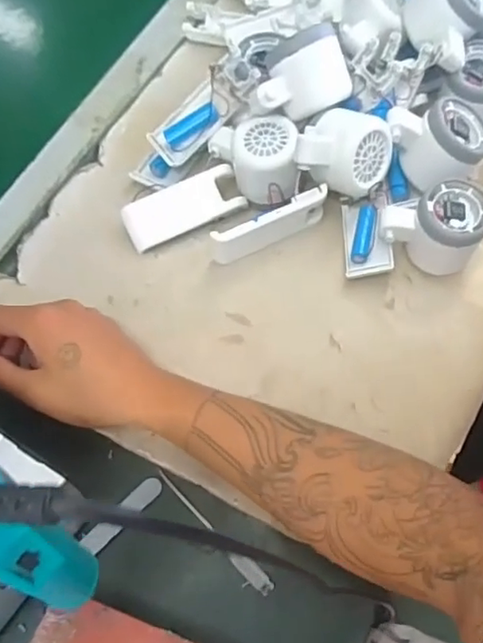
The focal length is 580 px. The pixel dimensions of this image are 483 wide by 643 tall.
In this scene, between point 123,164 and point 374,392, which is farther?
point 123,164

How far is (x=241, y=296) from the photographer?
503mm

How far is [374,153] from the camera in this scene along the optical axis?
0.494 m

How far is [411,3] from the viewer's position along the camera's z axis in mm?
559

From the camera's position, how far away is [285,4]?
644 millimetres

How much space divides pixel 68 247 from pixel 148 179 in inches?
3.71

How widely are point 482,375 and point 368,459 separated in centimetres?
16.0

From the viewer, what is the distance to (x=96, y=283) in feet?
1.688

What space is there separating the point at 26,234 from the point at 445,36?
387 millimetres

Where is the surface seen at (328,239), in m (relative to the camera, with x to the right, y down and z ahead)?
(0.076, -0.063, 0.521)

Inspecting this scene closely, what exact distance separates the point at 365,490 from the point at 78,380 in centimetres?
20.5

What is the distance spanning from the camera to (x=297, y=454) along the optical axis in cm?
36.2

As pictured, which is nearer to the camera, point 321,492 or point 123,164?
point 321,492

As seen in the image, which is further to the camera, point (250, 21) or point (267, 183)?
point (250, 21)

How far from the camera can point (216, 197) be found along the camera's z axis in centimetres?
53.5

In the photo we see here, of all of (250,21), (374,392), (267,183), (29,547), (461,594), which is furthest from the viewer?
(250,21)

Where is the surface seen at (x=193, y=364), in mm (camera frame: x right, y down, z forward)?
(-37, 40, 468)

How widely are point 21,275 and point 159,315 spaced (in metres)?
0.121

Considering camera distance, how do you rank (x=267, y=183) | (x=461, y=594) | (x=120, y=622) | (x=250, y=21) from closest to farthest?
(x=461, y=594) < (x=120, y=622) < (x=267, y=183) < (x=250, y=21)

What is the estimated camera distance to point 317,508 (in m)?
0.350

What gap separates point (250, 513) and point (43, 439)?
16.9cm

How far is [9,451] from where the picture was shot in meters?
0.352

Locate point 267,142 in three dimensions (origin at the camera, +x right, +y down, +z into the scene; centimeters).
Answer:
(2.3, -13.6, 51.4)
